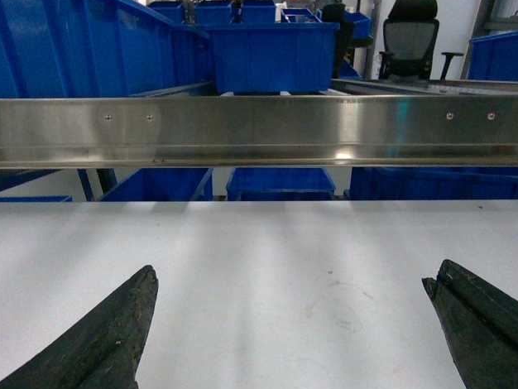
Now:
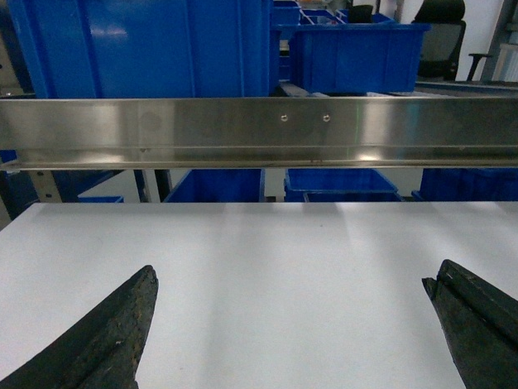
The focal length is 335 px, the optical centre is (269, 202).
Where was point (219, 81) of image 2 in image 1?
[39, 82]
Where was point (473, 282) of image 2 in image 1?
on the gripper
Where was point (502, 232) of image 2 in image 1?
[335, 230]
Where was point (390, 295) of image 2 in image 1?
[176, 293]
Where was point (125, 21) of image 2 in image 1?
out of view
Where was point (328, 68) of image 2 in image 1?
[239, 67]
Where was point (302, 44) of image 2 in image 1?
[213, 43]
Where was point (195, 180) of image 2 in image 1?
[144, 179]
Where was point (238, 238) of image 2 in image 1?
[69, 236]
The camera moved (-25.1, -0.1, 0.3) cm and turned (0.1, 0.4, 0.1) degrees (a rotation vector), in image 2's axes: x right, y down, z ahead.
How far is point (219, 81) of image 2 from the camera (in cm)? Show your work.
Match in image 1: (39, 82)
Lens distortion: small
Without the rotation = (39, 82) rotated by (-0.1, -0.4, -0.1) degrees = (35, 82)
Shift in x = 35 − 219 = -184 px
Pixels from centre = 35 − 269 = -234 px
Depth = (focal length × move right − pixels from centre × move ahead) ÷ shift = (335 × (-25.1) − (-234) × 0.3) ÷ (-184) = (-8408.5 − (-70.2)) ÷ (-184) = -8338.3 ÷ (-184) = 45.3 cm
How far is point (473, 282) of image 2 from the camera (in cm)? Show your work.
Match in image 1: it moves with the camera, so can't triangulate
Depth by eye ≈ 8.5 cm
